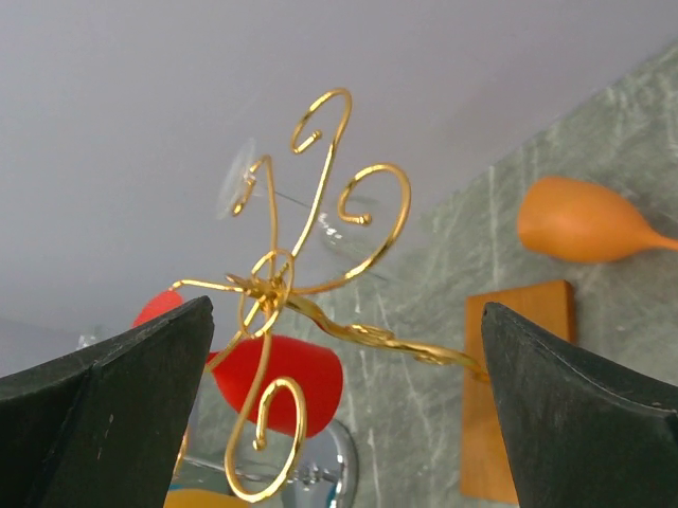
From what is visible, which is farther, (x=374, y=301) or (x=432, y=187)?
(x=374, y=301)

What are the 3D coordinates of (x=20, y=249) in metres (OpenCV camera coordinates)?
(-0.482, -0.007, 0.715)

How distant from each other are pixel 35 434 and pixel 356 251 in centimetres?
68.8

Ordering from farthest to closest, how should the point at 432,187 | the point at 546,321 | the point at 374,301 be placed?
the point at 374,301
the point at 432,187
the point at 546,321

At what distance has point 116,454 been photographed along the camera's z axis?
0.313 feet

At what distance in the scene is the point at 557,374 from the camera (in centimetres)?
8.8

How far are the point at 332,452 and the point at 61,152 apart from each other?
20.17 inches

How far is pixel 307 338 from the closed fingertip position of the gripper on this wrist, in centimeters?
65.2

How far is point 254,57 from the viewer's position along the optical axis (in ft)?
1.583

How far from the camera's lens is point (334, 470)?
606 millimetres

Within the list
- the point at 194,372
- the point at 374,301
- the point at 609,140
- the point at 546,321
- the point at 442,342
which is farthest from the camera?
the point at 374,301

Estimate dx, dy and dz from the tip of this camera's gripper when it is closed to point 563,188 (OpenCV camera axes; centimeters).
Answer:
(21.5, -8.1, 28.4)

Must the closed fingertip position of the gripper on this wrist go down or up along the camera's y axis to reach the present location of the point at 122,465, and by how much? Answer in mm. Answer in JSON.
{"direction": "down", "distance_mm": 26}

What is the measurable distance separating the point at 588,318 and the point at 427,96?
29.8 cm

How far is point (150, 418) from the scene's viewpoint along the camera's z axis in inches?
4.35

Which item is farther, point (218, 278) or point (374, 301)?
point (218, 278)

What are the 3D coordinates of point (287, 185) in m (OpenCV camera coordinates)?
(-0.070, -0.093, 0.633)

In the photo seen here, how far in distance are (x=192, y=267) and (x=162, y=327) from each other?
27.06 inches

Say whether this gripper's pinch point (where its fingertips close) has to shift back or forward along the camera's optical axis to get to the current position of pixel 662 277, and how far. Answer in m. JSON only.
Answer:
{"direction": "forward", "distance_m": 0.254}

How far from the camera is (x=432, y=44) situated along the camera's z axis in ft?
1.566

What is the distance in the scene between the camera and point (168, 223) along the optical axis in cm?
68.5

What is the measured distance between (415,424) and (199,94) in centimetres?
45.9

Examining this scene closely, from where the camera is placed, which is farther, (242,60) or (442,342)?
(442,342)

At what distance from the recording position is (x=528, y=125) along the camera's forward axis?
0.562 metres

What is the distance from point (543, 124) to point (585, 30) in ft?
0.394

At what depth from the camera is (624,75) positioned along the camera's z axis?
0.505m

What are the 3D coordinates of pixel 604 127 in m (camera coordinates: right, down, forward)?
(0.300, -0.143, 0.501)
